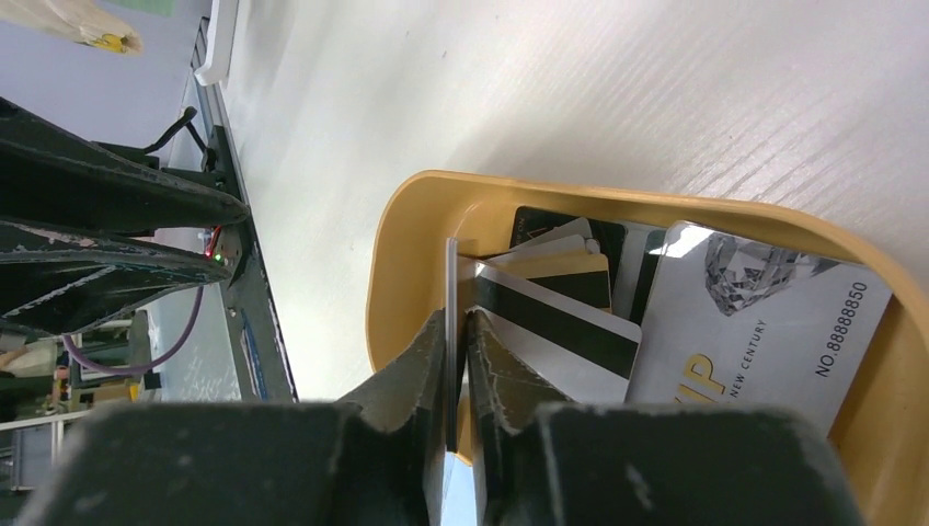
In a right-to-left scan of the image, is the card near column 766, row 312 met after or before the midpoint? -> Before
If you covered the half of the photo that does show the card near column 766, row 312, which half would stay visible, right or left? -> Left
